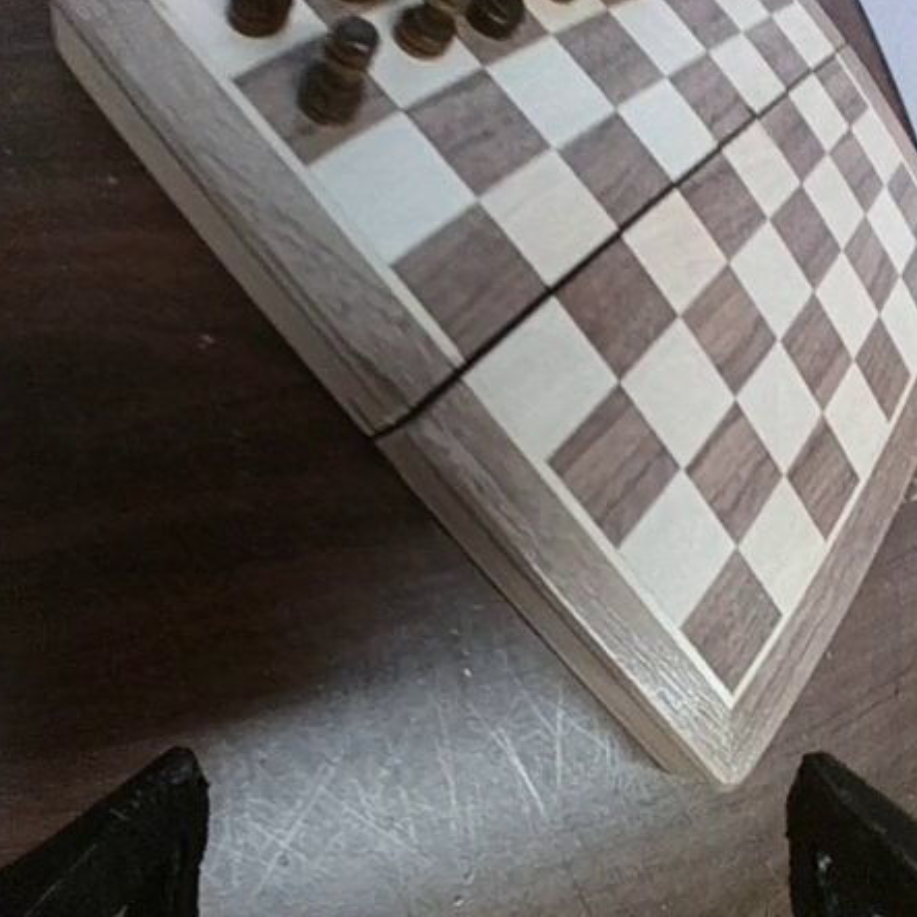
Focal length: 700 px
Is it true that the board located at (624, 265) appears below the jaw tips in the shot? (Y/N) N
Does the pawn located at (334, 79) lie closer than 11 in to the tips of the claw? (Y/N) Y
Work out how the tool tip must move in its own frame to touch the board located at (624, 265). right: 1.3 in; up: 2.2 in; forward: 4.8 in
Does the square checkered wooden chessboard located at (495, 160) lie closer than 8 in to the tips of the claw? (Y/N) Y
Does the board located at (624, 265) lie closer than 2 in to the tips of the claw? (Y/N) N
